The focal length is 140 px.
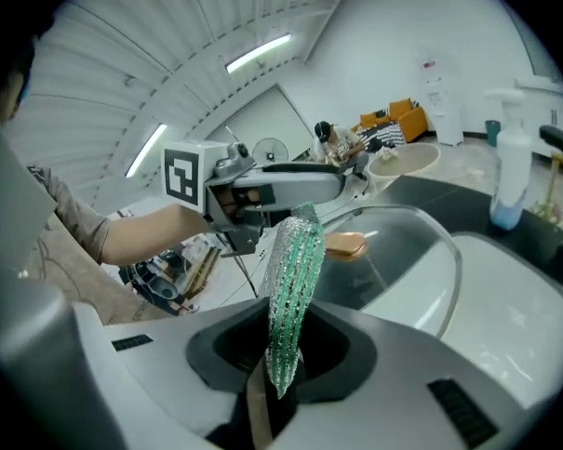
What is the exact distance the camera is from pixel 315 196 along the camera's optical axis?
0.124 m

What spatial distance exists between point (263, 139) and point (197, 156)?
10.290 feet

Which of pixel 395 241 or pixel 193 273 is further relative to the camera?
pixel 193 273

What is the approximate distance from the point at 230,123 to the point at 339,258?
419.8 centimetres

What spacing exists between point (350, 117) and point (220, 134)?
3424 mm

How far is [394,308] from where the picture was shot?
0.132 metres

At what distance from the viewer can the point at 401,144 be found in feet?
5.233

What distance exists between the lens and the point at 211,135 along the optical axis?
3148mm

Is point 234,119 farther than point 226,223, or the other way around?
point 234,119

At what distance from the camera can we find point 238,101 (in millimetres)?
2756

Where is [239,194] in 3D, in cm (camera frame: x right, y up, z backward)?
(-4.3, 3.1, -14.1)

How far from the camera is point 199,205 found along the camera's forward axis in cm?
13.5

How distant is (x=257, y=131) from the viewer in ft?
10.675

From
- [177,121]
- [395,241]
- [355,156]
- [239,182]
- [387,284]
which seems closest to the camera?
[239,182]

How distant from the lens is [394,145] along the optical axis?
1.744 meters

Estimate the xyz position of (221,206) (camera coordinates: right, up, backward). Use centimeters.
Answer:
(-6.0, 1.8, -13.5)

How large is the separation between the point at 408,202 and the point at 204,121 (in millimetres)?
4274
